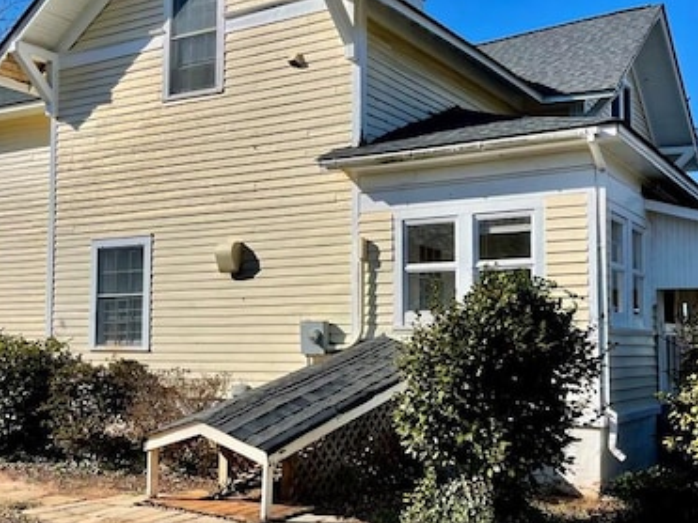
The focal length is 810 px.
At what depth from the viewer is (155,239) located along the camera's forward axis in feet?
37.5

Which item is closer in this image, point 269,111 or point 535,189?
point 535,189

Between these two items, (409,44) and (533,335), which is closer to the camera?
(533,335)

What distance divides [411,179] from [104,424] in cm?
455

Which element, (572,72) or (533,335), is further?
(572,72)

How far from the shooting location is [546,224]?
8.63 metres

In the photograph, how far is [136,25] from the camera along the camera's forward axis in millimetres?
11887

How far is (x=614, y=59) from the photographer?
538 inches

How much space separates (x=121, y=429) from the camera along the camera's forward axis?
372 inches

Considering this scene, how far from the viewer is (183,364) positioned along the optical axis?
11.0 meters

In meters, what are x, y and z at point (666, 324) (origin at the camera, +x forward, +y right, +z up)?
(11.44, 4.49, -0.89)

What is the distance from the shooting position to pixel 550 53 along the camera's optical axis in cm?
1503

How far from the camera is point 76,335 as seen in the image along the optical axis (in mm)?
11960

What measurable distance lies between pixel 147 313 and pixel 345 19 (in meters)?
4.83

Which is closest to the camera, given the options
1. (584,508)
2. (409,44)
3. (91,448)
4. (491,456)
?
(491,456)

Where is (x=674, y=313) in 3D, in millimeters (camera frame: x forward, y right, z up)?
(11966, 4802, -765)

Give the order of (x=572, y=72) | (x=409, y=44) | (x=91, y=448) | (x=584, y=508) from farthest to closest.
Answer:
(x=572, y=72), (x=409, y=44), (x=91, y=448), (x=584, y=508)

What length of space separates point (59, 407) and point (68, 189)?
4301 millimetres

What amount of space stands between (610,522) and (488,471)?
162 centimetres

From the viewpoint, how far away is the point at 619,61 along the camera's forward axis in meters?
13.5

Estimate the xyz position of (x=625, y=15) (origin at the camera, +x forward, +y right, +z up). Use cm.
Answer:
(1523, 515, 457)

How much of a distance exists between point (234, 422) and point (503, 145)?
157 inches

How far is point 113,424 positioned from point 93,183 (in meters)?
4.22
